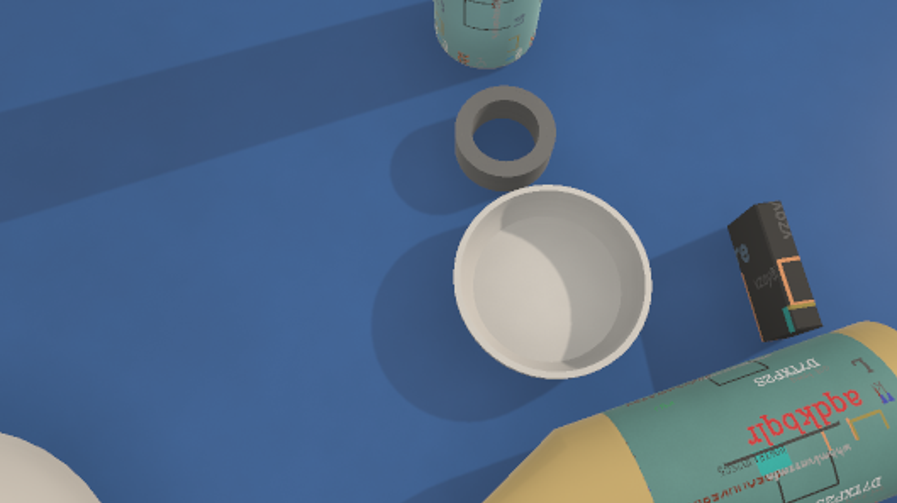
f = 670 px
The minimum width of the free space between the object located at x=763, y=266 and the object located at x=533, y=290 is 5 centimetres.
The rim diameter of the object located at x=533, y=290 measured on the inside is 8 centimetres.
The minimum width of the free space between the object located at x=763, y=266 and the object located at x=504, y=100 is 9 centimetres.
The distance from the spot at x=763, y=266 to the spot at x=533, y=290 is 10 centimetres.
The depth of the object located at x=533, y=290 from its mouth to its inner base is 2 centimetres.
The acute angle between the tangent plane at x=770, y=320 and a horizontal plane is 90 degrees.
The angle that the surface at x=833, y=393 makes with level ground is 22 degrees.
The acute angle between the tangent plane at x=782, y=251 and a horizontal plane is 1 degree.
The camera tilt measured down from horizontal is 74 degrees.
